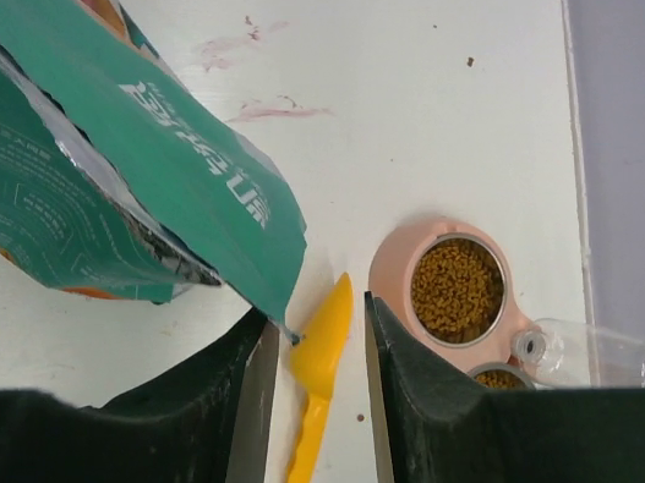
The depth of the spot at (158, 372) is 45 centimeters.
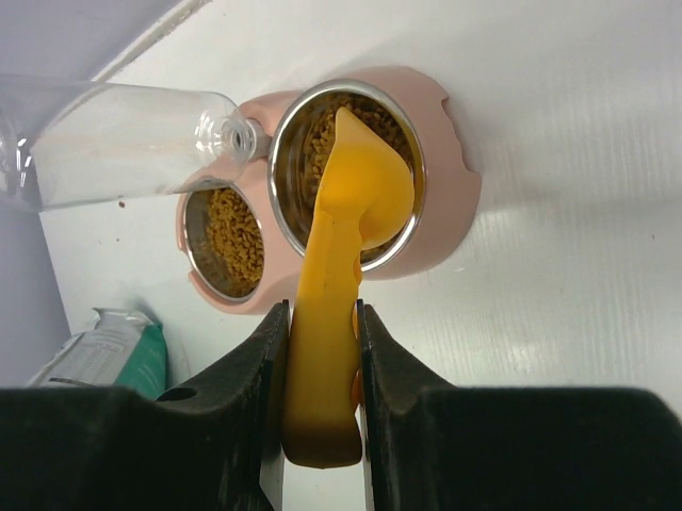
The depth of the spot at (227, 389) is 8 centimeters.
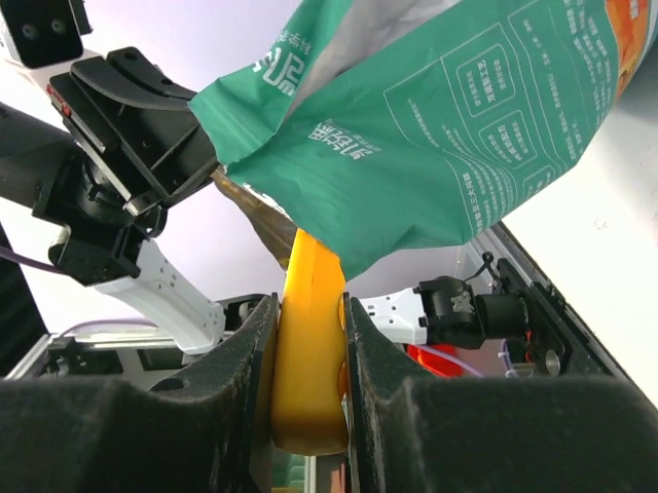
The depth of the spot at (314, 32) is 20 centimeters.
